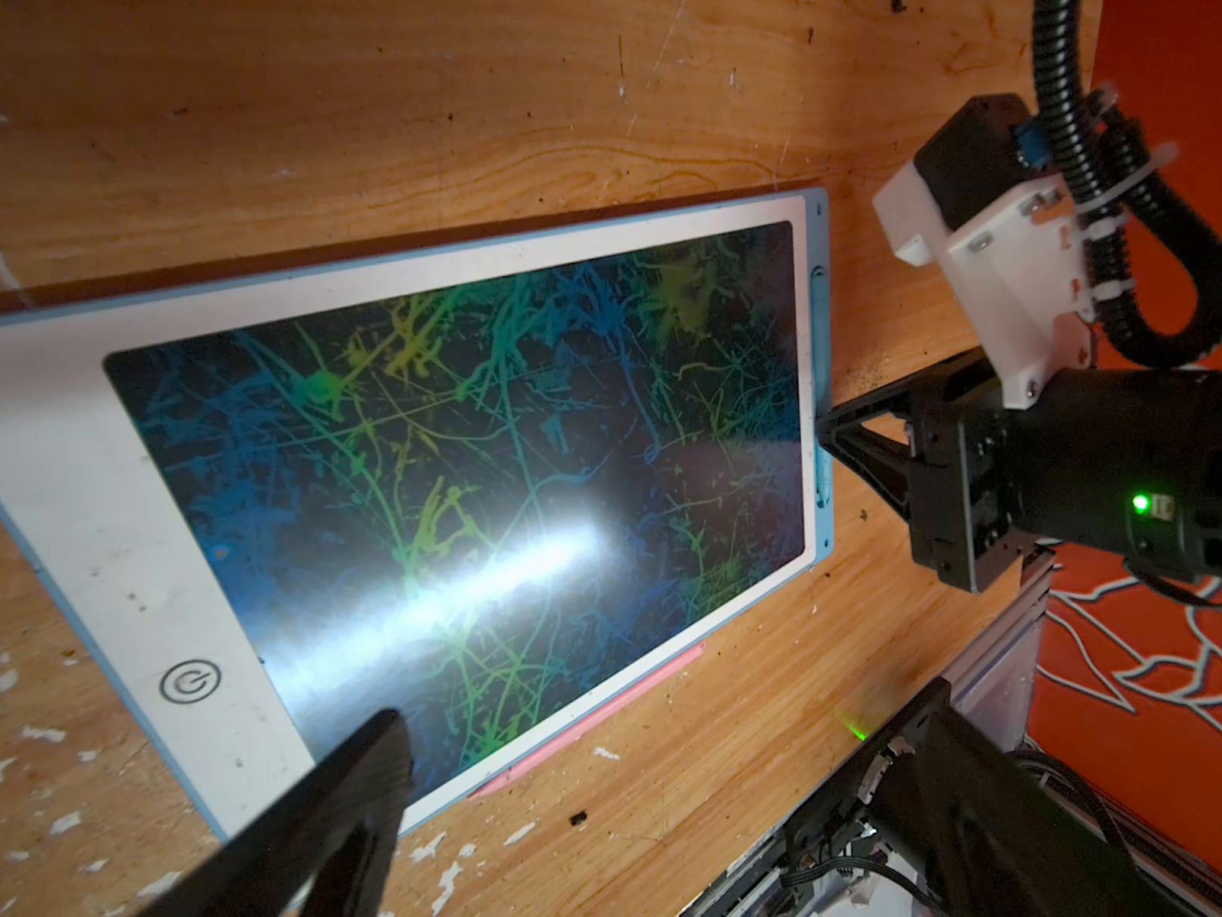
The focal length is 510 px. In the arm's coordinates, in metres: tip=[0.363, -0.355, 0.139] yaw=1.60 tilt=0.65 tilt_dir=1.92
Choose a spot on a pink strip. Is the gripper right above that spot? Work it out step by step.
Pink strip: pixel (684, 660)
Going straight down, the gripper lands at: (479, 524)
Offset right in the image ≈ 0.094 m
Offset up in the image ≈ -0.097 m
Image right, in the arm's axes = (cos(yaw), sin(yaw)) = (cos(1.60), sin(1.60)) = (-0.029, 1.000)
Image up, in the arm's axes = (-sin(yaw), cos(yaw)) = (-1.000, -0.029)
Move = offset right · image right + offset up · image up = 0.094 · (-0.029, 1.000) + (-0.097) · (-1.000, -0.029) = (0.094, 0.097) m
Target = tip + move = (0.363, -0.355) + (0.094, 0.097) = (0.457, -0.258) m
Length of the move = √(0.094² + 0.097²) = 0.135 m
Lined up (within 0.02 m)? 0.135 ≥ 0.02, so no
